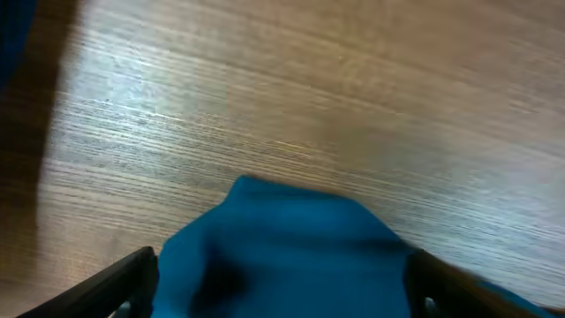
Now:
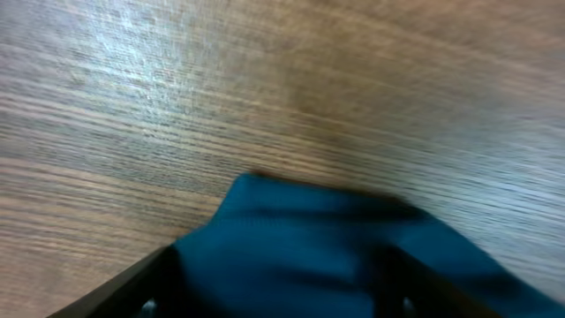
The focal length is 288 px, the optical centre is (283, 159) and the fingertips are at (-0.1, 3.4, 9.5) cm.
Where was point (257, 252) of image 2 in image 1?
[249, 226]
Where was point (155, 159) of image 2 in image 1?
[187, 168]
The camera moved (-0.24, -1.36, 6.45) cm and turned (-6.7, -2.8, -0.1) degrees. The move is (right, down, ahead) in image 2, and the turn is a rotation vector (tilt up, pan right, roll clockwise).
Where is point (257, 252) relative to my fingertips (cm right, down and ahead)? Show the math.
In image 1: (249, 226)
Lens distortion: small
Without the rotation = (249, 226) rotated by (6.7, 2.8, 0.1) degrees = (264, 191)
Shift in y = 191 - 252 = -61 px
Pixels from centre = 191 - 159 = 32 px
Depth = (focal length * move down - pixels from centre * move ahead) / shift = (288 * (-1.36) - 32 * 6.45) / (-61) = (-391.68 - 206.4) / (-61) = -598.08 / (-61) = 9.8 cm
Right of the camera = (x - centre x) * depth / focal length = (257 - 283) * 9.8 / 288 = -0.9 cm
Down from the camera = (y - centre y) * depth / focal length = (252 - 159) * 9.8 / 288 = 3.2 cm
From the fingertips = (right, down, depth) - fingertips = (-0.9, 3.2, 9.8) - (-0.1, 3.4, 9.5) = (-0.8, -0.2, 0.3) cm
Between the fingers? yes
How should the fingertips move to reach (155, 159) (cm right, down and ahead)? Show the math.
In image 1: (187, 168)
Lens distortion: small
Without the rotation = (187, 168) rotated by (6.7, 2.8, 0.1) degrees = (202, 134)
Shift in x = 202 - 155 = 47 px
Pixels from centre = 202 - 283 = -81 px
Depth = (focal length * move right - pixels from centre * move ahead) / shift = (288 * (-0.24) - (-81) * 6.45) / 47 = (-69.12 - (-522.45)) / 47 = 453.33 / 47 = 9.6 cm
Right of the camera = (x - centre x) * depth / focal length = (155 - 283) * 9.6 / 288 = -4.3 cm
Down from the camera = (y - centre y) * depth / focal length = (159 - 159) * 9.6 / 288 = 0.0 cm
From the fingertips = (right, down, depth) - fingertips = (-4.3, 0.0, 9.6) - (-0.1, 3.4, 9.5) = (-4.2, -3.4, 0.1) cm
Between the fingers? no
